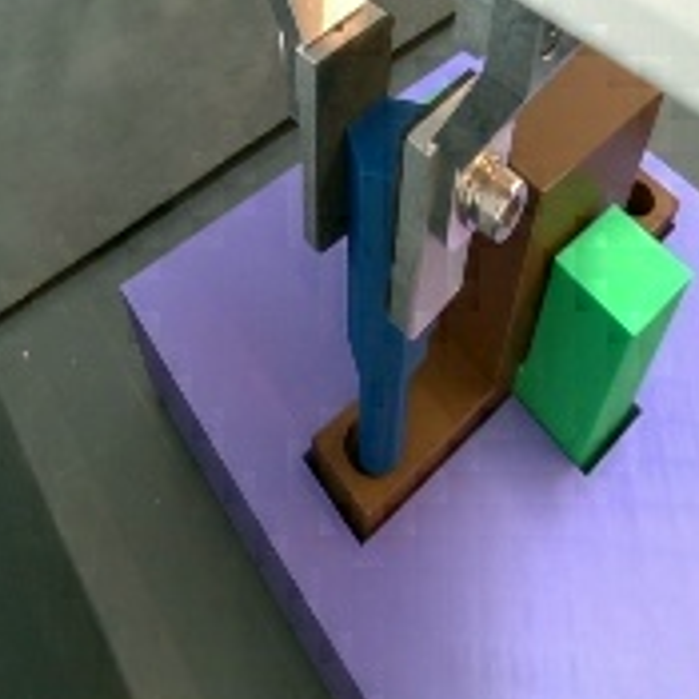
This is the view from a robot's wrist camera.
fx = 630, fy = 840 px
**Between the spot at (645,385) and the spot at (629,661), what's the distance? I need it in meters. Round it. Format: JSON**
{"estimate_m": 0.08}

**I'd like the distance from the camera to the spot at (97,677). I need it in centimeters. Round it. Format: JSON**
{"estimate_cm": 22}

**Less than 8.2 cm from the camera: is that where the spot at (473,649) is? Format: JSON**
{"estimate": false}

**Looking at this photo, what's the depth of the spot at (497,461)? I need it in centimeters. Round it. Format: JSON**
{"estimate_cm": 22}

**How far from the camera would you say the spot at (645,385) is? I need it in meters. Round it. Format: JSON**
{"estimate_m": 0.24}

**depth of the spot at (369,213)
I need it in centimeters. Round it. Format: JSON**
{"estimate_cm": 14}

